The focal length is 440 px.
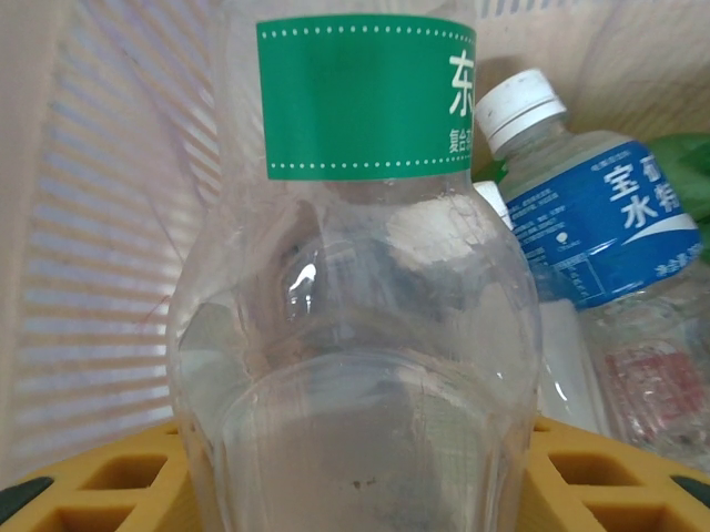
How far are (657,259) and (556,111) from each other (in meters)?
0.06

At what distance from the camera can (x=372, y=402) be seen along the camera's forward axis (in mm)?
63

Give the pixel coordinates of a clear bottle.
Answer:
[355,333]

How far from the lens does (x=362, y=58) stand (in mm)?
68

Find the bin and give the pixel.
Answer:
[100,222]

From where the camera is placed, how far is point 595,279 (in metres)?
0.15

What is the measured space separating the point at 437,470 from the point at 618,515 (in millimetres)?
24

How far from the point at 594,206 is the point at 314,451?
12.9 cm

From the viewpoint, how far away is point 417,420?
2.50 inches

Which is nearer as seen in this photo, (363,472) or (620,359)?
(363,472)

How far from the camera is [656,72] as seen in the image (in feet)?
0.60

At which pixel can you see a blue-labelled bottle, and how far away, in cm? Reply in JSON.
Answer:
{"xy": [604, 232], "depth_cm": 14.5}

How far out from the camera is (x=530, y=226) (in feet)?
0.53

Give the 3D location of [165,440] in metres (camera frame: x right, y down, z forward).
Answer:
(-0.031, 0.029, 0.073)

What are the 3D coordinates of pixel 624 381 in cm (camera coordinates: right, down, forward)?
(9.3, 3.9, 14.7)

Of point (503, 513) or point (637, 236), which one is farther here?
point (637, 236)

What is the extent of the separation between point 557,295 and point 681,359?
42mm

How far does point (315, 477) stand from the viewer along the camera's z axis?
0.06 metres

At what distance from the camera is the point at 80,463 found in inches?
2.64
